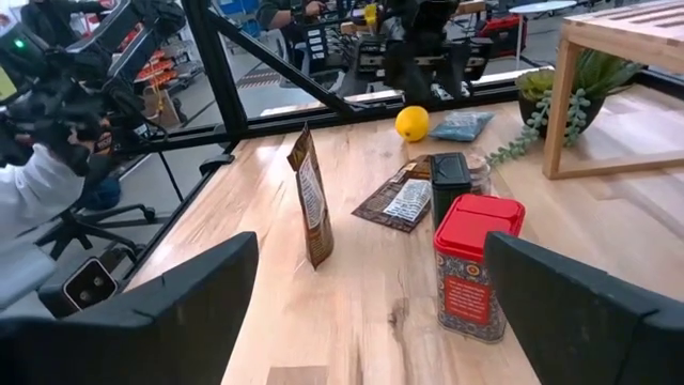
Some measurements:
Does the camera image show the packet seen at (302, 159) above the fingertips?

yes

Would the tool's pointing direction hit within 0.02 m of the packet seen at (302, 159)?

no

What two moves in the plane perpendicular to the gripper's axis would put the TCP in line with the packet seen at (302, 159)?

left 0.043 m, then down 0.023 m

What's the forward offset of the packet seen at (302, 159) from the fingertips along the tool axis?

0.188 m

